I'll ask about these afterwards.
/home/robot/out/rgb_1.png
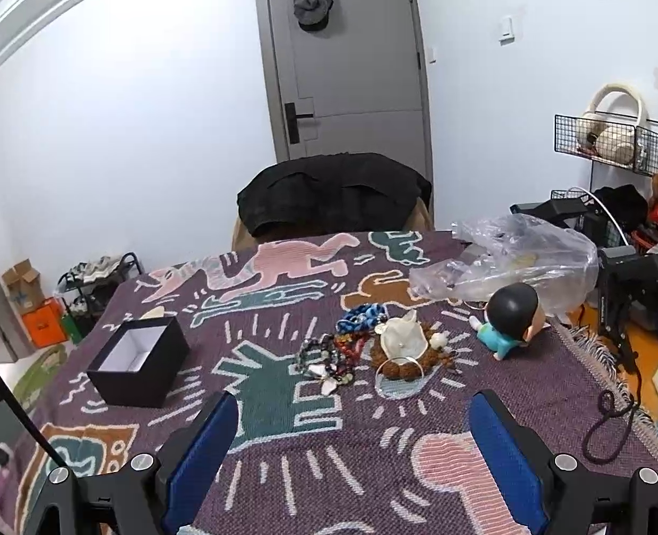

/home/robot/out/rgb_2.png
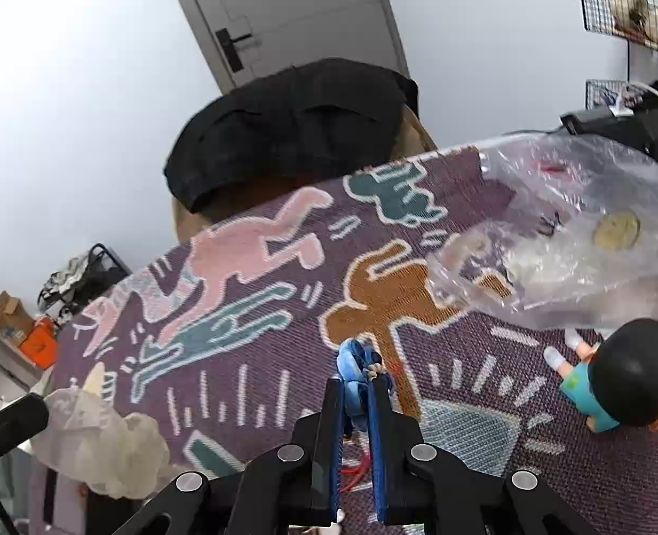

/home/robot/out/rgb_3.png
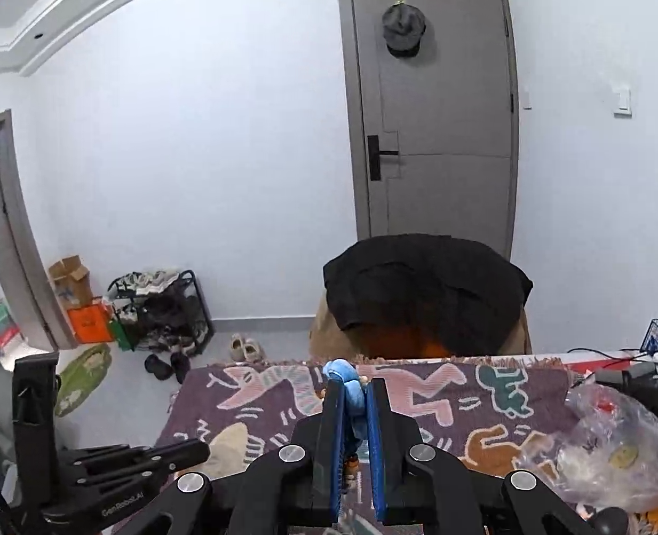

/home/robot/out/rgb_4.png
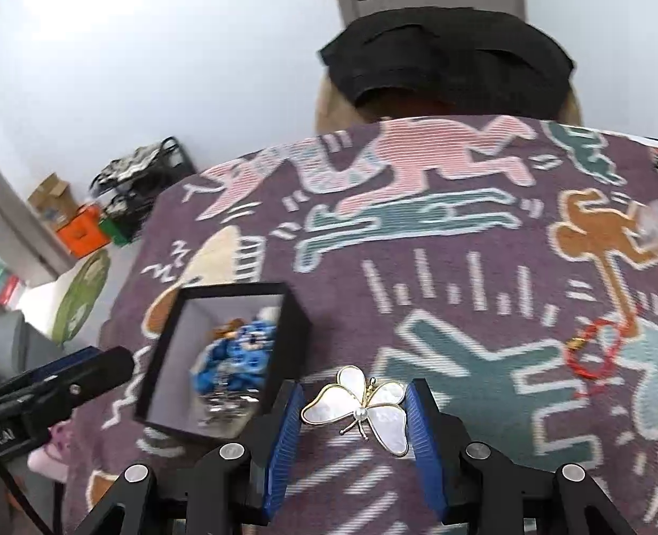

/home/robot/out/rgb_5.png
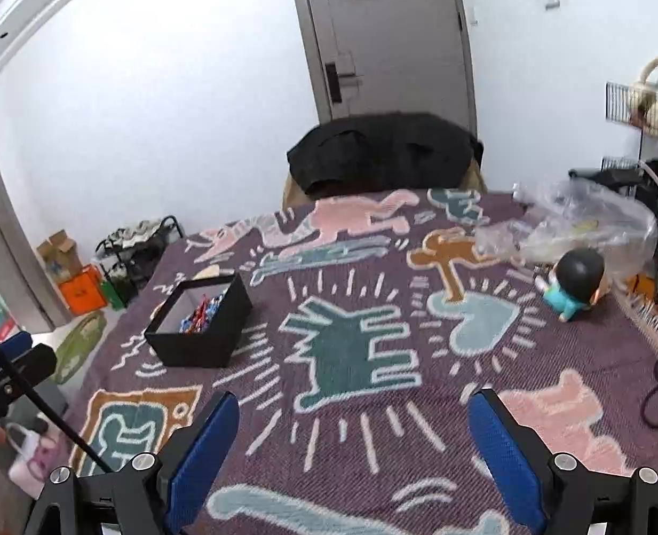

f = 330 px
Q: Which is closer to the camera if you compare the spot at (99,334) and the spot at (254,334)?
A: the spot at (254,334)
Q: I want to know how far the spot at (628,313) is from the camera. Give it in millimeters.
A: 276 mm
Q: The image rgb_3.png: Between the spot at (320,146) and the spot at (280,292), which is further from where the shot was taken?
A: the spot at (280,292)
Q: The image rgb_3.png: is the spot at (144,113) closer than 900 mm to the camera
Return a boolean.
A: false
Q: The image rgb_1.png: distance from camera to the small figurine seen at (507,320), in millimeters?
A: 297 mm
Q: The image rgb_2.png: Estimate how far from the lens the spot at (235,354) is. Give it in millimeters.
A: 305 mm
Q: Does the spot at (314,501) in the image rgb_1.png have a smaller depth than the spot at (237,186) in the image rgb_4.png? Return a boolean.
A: true
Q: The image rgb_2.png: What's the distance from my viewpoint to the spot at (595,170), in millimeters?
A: 213 mm
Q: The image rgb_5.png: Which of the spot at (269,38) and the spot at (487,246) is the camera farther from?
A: the spot at (269,38)
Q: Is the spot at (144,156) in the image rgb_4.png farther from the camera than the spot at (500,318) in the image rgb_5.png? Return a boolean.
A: true
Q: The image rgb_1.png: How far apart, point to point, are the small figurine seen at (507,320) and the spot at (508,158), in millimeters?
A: 993 mm
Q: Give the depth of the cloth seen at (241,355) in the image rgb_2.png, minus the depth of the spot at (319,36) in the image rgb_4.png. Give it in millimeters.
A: -941 mm
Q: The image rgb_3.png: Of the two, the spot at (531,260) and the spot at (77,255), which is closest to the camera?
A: the spot at (531,260)
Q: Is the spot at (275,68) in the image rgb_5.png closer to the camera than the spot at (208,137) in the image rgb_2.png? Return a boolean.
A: false
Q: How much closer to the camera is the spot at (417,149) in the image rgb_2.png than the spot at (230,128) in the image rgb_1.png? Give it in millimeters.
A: 1108 mm
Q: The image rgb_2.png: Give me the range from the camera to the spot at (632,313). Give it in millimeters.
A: 144 mm
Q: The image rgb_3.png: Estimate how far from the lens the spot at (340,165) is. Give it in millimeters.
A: 1612 mm
